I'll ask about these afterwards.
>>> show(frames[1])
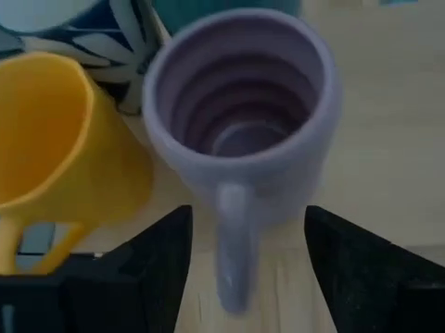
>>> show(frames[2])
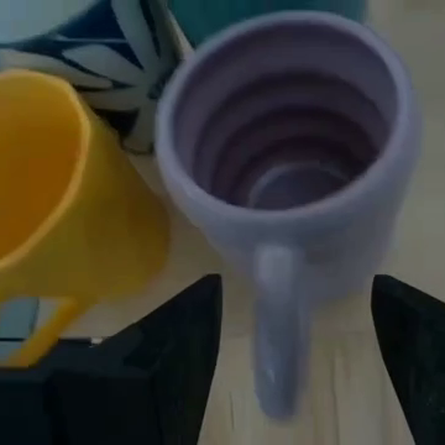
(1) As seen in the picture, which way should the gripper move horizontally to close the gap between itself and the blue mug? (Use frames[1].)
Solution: left
